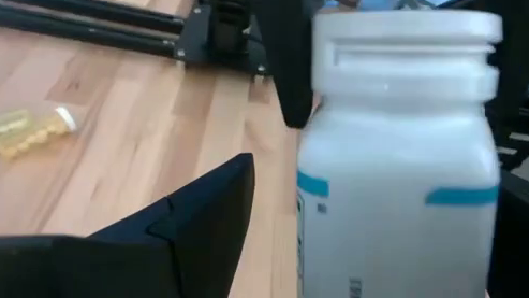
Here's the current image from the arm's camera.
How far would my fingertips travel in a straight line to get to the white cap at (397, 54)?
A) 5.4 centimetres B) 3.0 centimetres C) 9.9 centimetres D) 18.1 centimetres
A) 5.4 centimetres
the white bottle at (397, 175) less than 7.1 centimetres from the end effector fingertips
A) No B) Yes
B) Yes
